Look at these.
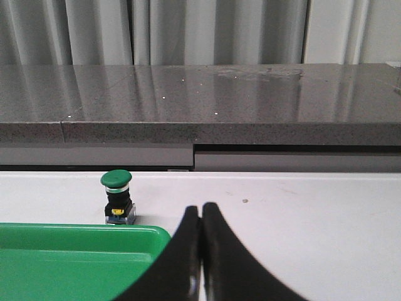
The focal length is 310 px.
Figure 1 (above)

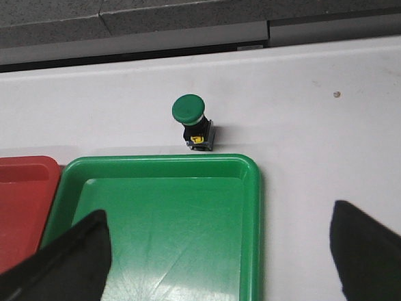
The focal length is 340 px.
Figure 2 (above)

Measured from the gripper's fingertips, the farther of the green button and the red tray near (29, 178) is the red tray.
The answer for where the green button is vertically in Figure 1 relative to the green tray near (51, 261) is up.
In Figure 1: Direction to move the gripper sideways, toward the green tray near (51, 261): left.
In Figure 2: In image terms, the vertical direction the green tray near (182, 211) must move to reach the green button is up.
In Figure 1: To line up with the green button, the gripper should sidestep left.
